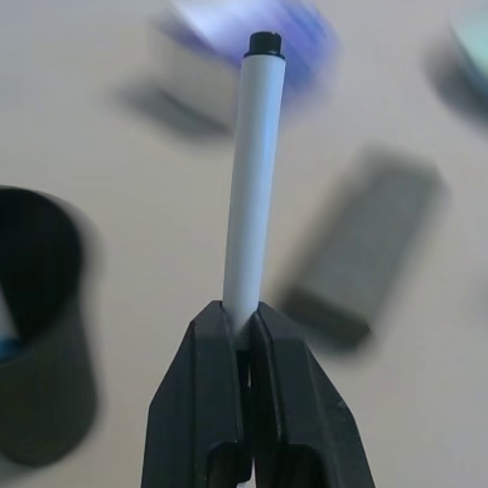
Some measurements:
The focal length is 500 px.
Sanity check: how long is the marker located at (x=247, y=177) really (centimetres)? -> Probably 6.7 cm.
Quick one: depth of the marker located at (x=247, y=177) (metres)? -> That's 0.114 m.
